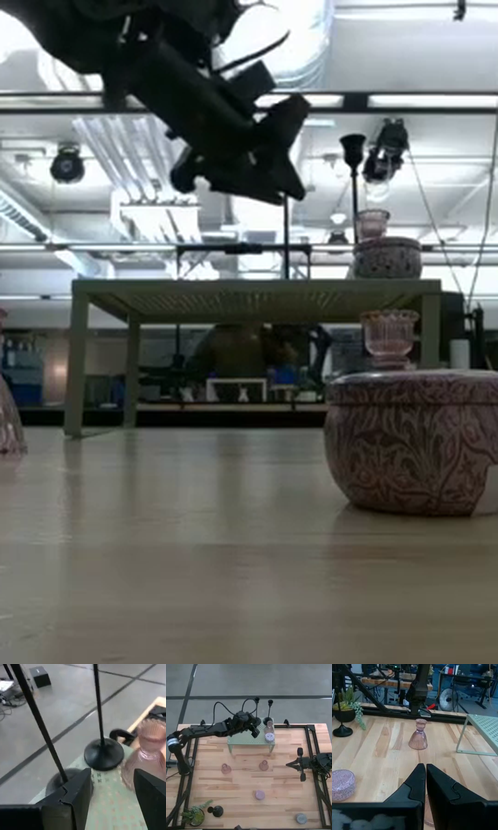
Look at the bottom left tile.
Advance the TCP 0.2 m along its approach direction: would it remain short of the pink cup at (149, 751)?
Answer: no
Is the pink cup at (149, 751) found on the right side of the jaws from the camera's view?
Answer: yes
